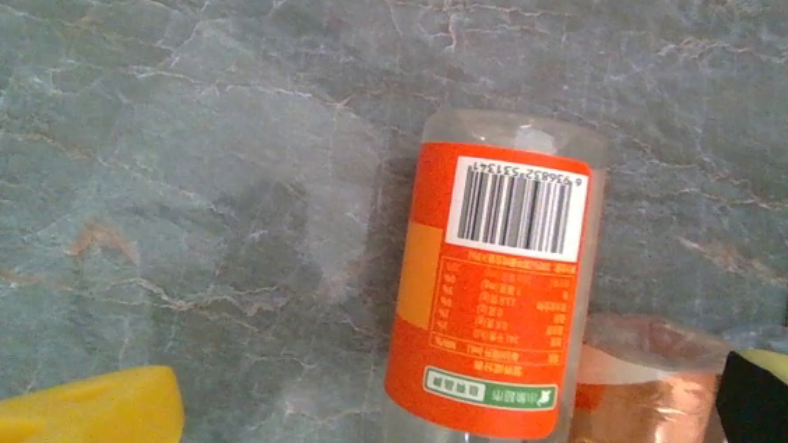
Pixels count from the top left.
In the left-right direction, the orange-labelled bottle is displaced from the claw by 1.2 centimetres right.
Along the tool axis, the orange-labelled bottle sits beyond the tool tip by 4.9 centimetres.
